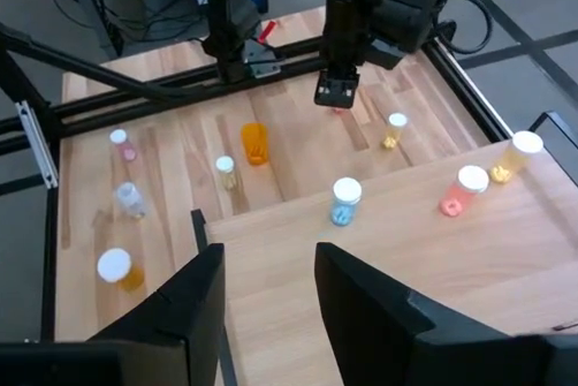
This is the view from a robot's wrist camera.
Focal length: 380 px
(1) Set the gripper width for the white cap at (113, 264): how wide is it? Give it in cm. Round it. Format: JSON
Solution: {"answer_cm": 5}
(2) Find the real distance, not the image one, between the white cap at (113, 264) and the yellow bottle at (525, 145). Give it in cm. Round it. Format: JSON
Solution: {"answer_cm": 49}
